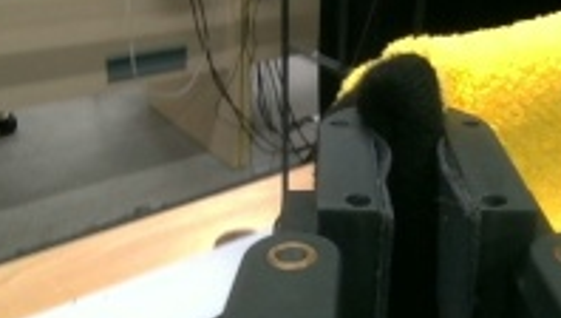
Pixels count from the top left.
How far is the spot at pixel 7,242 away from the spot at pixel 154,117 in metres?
0.76
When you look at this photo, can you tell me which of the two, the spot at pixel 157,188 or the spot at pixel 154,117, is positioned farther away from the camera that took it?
spot at pixel 154,117
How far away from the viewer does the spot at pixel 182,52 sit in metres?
1.62
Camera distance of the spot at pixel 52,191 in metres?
1.75
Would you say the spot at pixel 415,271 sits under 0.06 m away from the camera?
no
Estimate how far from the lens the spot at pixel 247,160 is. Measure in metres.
1.89
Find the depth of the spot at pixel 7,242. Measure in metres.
1.54
